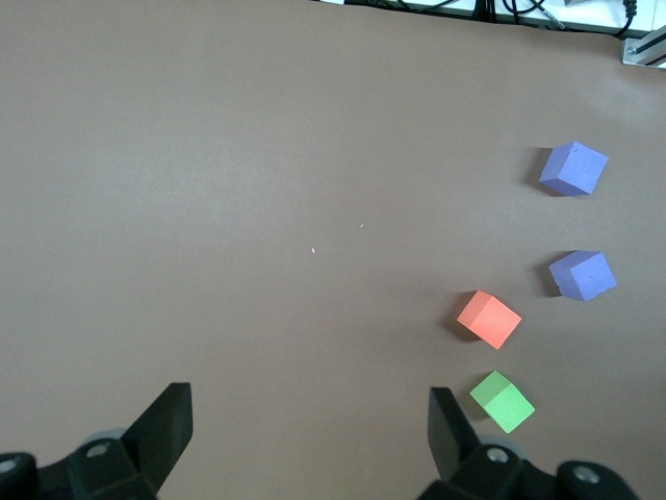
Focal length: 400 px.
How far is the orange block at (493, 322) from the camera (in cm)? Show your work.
Real size: about 8.4 cm
Opposite edges: (466, 302), (509, 334)
Size in the image = sqrt((509 - 466)^2 + (334 - 302)^2) = 54 px
Depth = focal length * real size / size in the image = 400 * 8.4 / 54 = 62.2 cm
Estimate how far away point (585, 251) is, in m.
0.656
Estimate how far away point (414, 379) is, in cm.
68.7
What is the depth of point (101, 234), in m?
0.656
